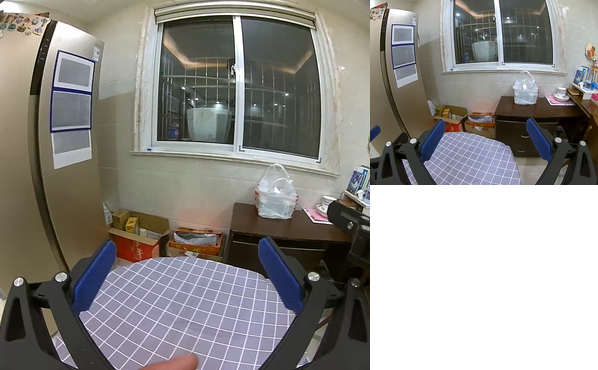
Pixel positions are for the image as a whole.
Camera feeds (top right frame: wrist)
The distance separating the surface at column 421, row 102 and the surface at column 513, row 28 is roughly 1.39 metres.
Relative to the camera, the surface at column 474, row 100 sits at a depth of 1.37 metres.
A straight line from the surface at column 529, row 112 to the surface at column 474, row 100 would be 0.78 metres long.
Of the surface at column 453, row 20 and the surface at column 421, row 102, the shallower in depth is the surface at column 421, row 102.
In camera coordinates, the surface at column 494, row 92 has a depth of 1.24 metres.
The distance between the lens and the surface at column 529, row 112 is 0.80 metres.
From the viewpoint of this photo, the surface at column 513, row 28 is 0.99 metres away.
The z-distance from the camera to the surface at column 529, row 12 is 0.84 metres.
